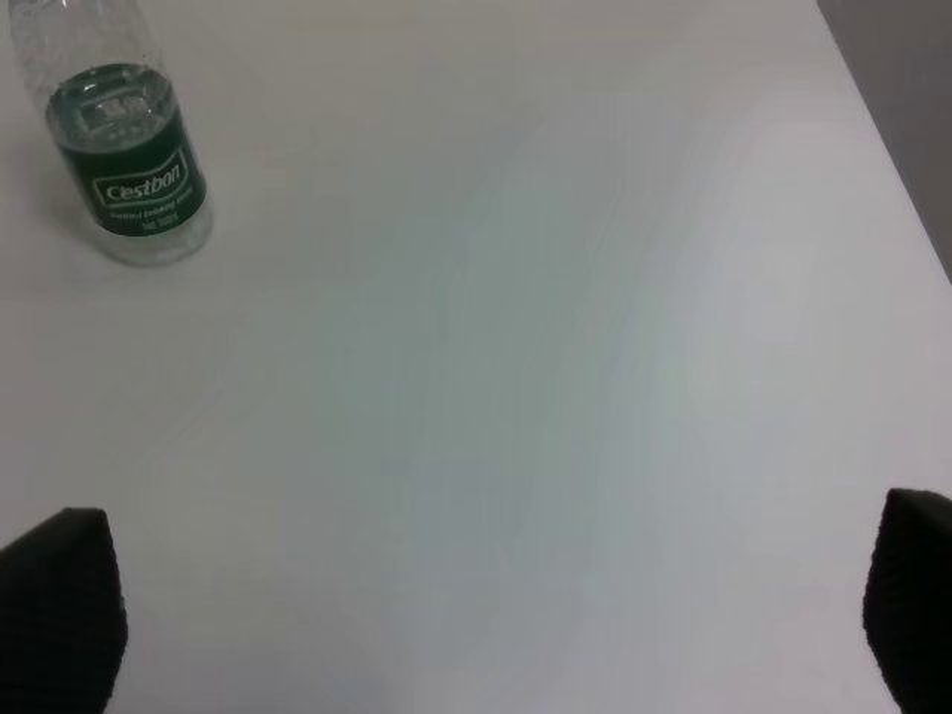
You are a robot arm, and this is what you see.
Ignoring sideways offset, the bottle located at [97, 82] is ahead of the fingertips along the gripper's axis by 25 cm.
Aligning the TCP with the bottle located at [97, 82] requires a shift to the left.
